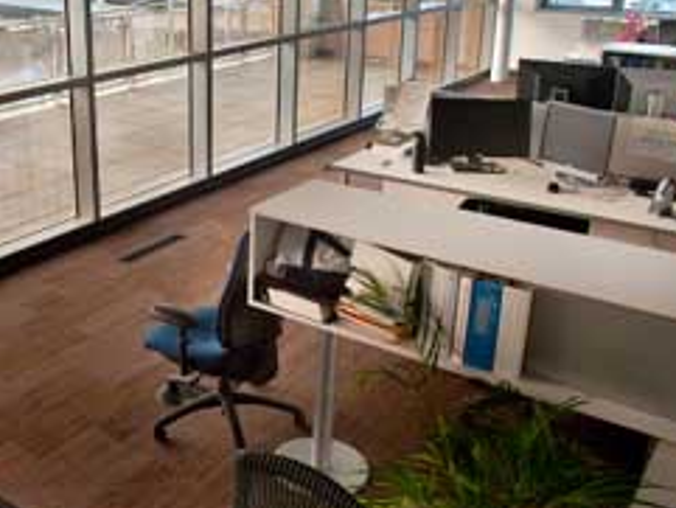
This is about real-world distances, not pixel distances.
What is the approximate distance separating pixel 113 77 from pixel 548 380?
3.60m

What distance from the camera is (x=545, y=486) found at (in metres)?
2.01

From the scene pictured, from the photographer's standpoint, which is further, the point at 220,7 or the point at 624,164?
the point at 220,7

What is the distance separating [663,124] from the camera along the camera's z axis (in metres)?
4.61

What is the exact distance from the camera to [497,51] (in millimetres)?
11385

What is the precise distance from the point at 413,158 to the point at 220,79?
306cm

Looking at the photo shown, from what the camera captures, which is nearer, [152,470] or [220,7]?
[152,470]

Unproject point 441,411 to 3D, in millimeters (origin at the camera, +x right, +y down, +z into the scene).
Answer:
(421, 679, 3856)

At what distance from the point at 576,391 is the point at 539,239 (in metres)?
0.45

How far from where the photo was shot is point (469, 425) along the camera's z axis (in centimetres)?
225

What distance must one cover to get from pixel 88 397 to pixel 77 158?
2.05 metres

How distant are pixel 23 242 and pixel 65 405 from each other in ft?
5.50

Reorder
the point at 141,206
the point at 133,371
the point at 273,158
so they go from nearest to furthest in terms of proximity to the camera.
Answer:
the point at 133,371
the point at 141,206
the point at 273,158

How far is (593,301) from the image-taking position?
2.50m

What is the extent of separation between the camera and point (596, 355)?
258 centimetres

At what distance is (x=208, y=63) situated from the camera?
19.7 ft

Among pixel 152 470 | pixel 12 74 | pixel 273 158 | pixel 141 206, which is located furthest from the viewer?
pixel 273 158

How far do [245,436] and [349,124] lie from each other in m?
5.24

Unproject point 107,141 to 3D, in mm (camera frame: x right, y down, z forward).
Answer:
(-1810, -886, 6377)

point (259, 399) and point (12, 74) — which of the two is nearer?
point (259, 399)

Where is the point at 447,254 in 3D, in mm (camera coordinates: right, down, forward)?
(290, -3, 2492)

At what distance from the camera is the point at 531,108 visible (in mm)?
4940

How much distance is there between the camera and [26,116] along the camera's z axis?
4950mm
